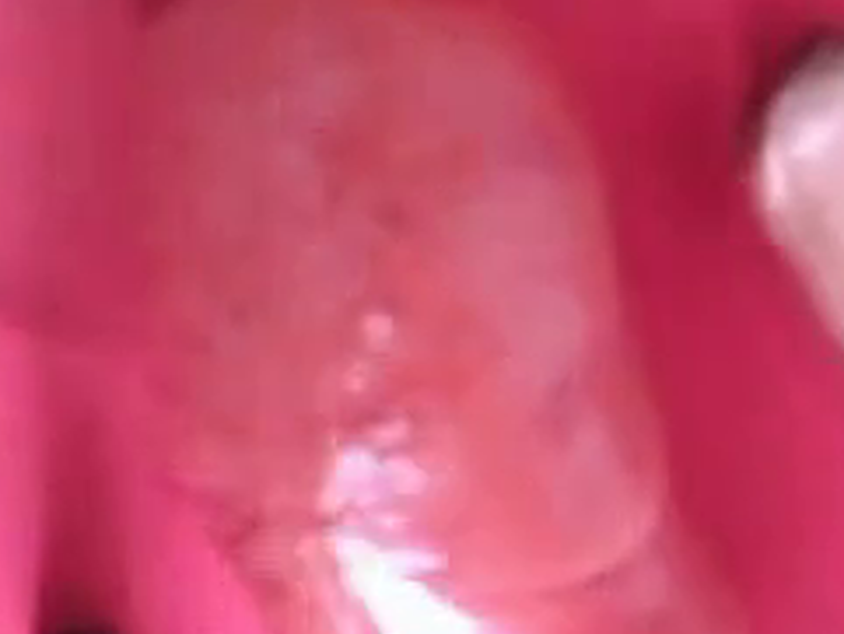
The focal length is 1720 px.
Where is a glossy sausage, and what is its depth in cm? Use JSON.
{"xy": [414, 436], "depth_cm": 9.2}
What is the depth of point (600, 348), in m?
0.10
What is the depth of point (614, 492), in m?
0.10
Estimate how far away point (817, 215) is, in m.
0.11
